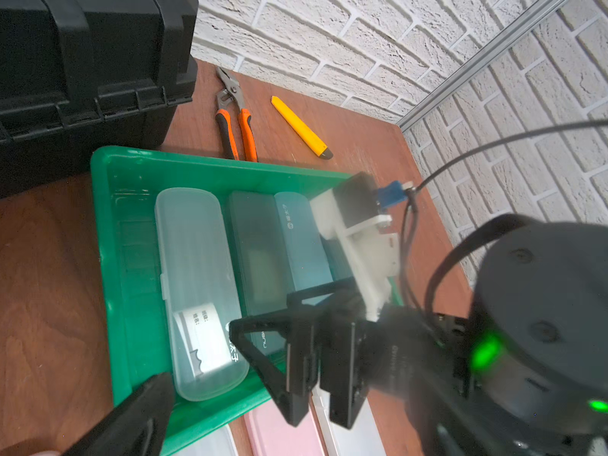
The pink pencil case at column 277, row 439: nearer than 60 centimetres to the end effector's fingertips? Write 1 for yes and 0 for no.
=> 1
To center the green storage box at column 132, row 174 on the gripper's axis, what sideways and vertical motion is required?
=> 16.6 centimetres to the left / 2.2 centimetres up
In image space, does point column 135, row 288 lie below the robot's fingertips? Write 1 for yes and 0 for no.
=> 0
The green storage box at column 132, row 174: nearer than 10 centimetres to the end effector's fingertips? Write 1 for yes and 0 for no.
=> 0
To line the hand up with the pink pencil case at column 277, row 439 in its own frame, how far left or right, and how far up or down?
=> 1.7 centimetres to the left / 22.0 centimetres down
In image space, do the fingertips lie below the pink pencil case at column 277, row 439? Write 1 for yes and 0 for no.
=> 0
